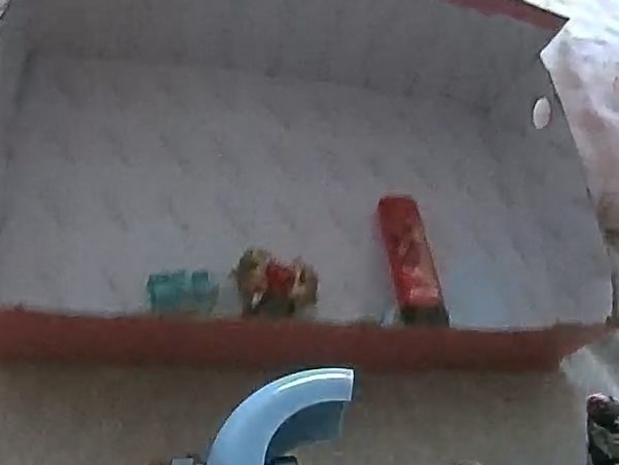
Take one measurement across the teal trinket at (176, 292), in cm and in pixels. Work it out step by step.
Actual span ≈ 2.9 cm
Endpoints: (146, 292), (217, 292)
Span in pixels = 217 - 146 = 71 px
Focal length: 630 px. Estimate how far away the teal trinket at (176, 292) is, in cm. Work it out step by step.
Depth = focal length * actual span / span in pixels = 630 * 2.9 / 71 = 25.7 cm
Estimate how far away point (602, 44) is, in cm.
42.1
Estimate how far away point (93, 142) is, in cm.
28.5
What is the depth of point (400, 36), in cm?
30.1
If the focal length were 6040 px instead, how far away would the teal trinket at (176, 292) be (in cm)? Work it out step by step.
Depth = focal length * actual span / span in pixels = 6040 * 2.9 / 71 = 246.7 cm
